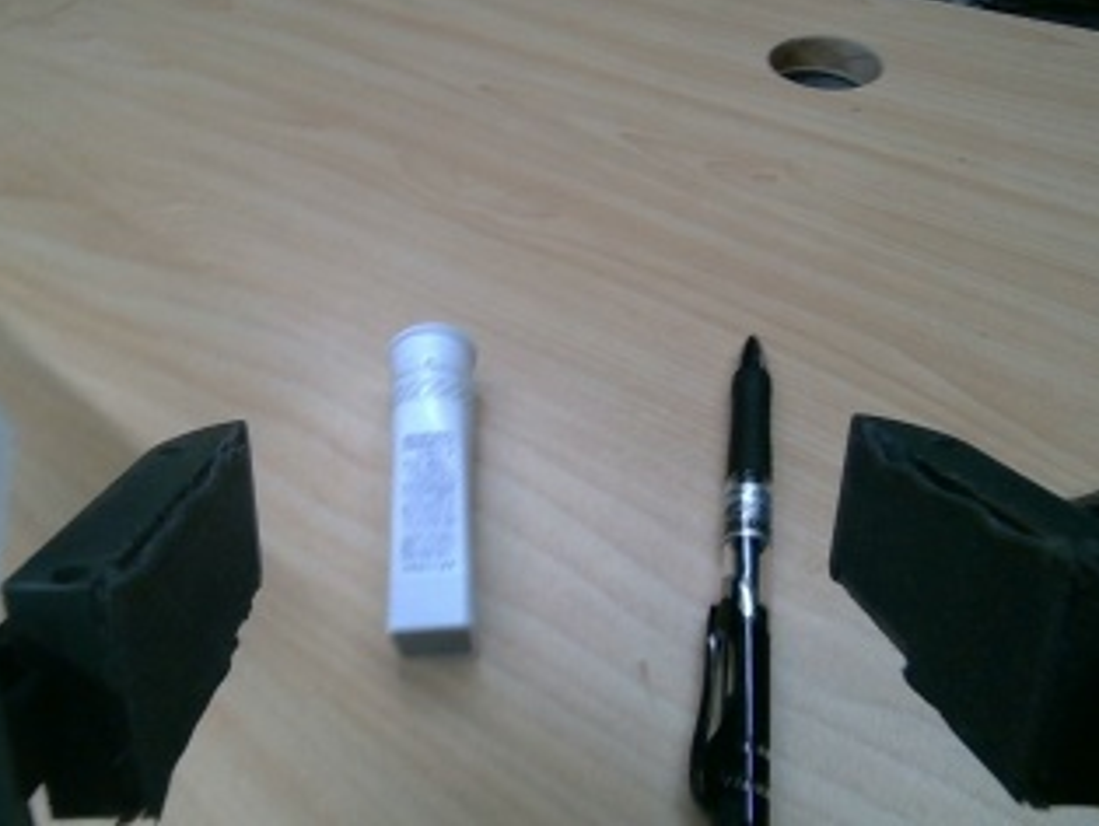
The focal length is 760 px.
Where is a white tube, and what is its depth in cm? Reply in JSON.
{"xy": [435, 355], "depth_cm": 21.1}
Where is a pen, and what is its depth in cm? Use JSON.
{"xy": [726, 750], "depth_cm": 16.1}
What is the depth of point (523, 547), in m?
0.200
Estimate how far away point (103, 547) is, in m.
0.068
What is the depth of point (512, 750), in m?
0.169
